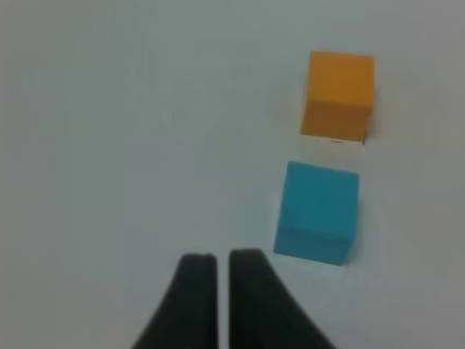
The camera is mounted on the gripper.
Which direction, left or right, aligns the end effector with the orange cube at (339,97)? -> right
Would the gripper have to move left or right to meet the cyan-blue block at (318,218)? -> right
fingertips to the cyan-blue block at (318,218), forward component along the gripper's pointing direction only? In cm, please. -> 20.4cm
